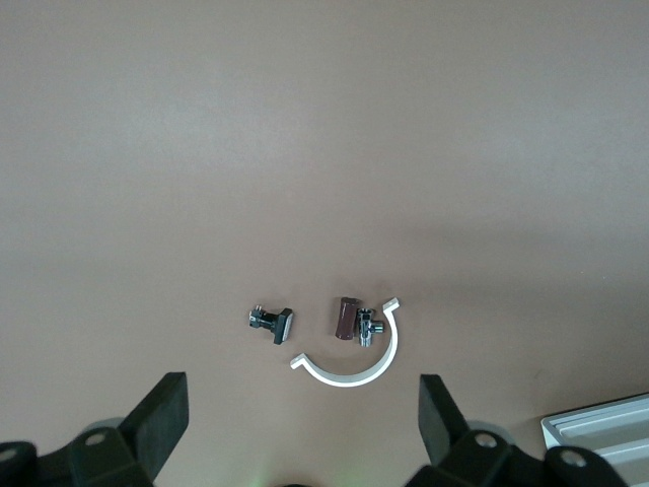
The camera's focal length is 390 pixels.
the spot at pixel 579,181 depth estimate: 22.8 inches
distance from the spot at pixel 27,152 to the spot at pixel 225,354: 17.0 inches
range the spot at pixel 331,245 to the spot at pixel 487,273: 9.7 inches
